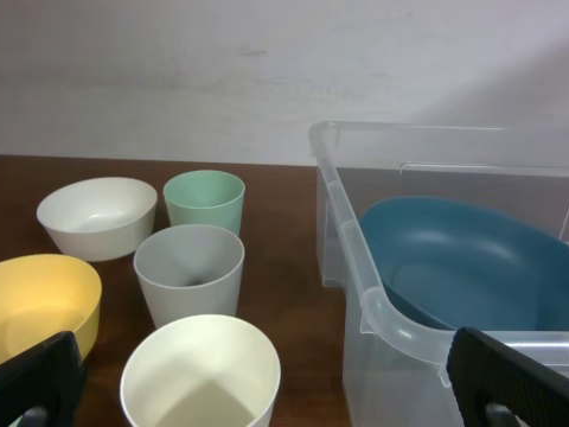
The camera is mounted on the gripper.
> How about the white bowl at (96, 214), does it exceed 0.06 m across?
yes
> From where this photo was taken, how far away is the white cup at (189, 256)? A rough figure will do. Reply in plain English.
The white cup at (189, 256) lies at roughly 0.31 m from the camera.
